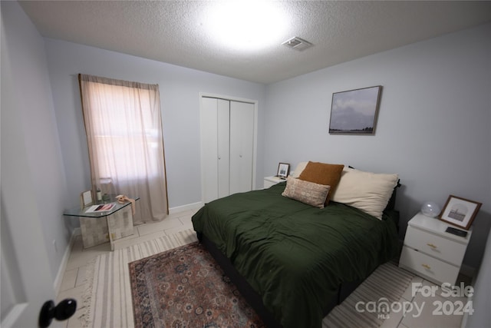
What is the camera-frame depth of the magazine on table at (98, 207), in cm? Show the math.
Opposite edges: (86, 210), (114, 206)
Actual size across the line of sight: about 33.1 cm
Size in the image = sqrt((114 - 86)^2 + (210 - 206)^2) = 28 px
Focal length: about 180 px
Distance from the camera = focal length * actual size / size in the image = 180 * 33.1 / 28 = 212.8 cm
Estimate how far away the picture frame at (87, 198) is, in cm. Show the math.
Opposite edges: (85, 190), (87, 207)
Actual size across the line of sight: about 19.6 cm
Size in the image = sqrt((87 - 85)^2 + (207 - 190)^2) = 17 px
Distance from the camera = focal length * actual size / size in the image = 180 * 19.6 / 17 = 207.5 cm
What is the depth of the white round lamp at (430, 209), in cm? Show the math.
Opposite edges: (420, 209), (440, 209)
Actual size across the line of sight: about 20.9 cm
Size in the image = 440 - 420 = 20 px
Distance from the camera = focal length * actual size / size in the image = 180 * 20.9 / 20 = 188.1 cm
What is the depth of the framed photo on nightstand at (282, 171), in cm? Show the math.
Opposite edges: (285, 162), (282, 179)
Actual size across the line of sight: about 31.8 cm
Size in the image = sqrt((285 - 282)^2 + (179 - 162)^2) = 17 px
Distance from the camera = focal length * actual size / size in the image = 180 * 31.8 / 17 = 336.7 cm
